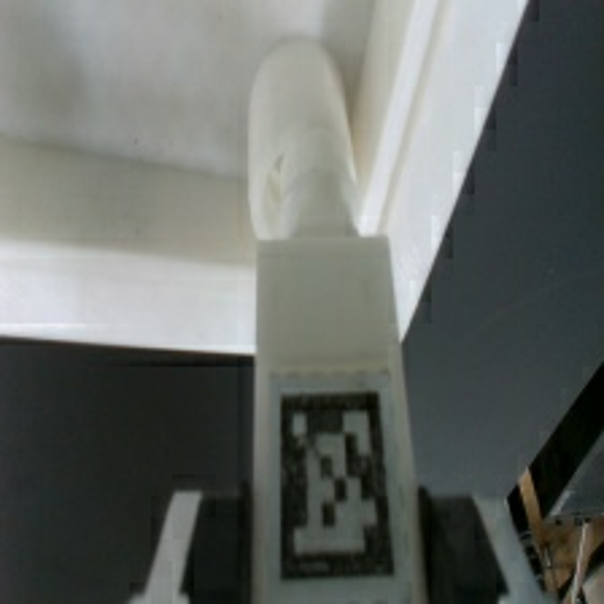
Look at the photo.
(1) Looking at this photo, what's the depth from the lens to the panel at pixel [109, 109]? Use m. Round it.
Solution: approximately 0.14 m
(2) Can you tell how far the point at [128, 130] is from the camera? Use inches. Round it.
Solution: approximately 6 in
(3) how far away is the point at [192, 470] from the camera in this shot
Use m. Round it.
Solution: approximately 0.25 m
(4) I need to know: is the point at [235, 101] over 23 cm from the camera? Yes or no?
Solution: no
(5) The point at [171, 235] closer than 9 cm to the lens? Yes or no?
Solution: no
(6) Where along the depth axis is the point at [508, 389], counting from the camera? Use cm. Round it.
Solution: approximately 25 cm
